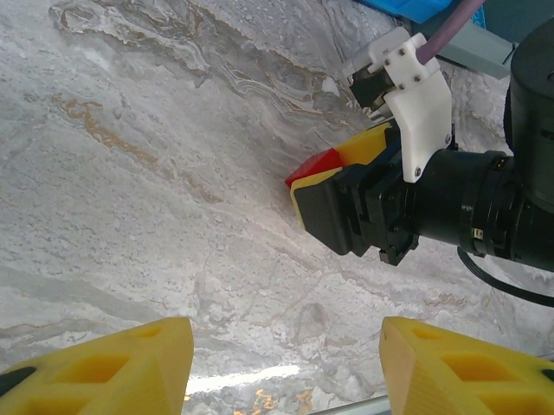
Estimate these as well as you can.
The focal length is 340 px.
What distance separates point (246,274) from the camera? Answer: 25.9 cm
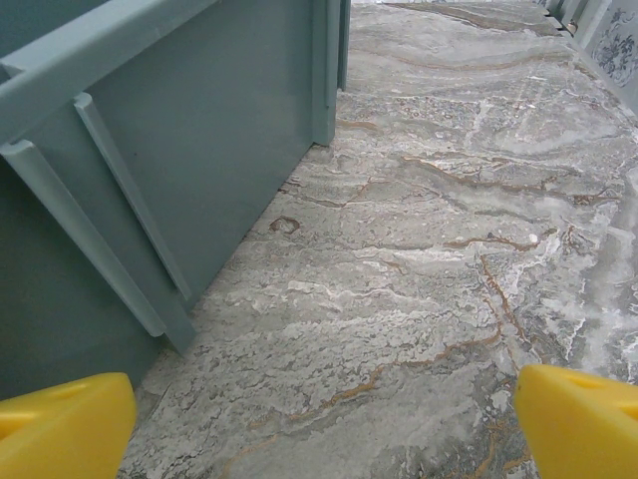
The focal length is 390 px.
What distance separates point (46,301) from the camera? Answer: 9.1 cm
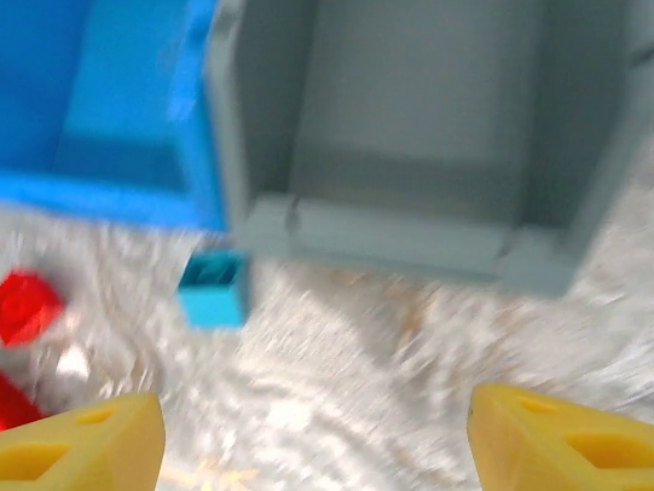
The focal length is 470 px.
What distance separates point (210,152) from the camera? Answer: 18.9 cm
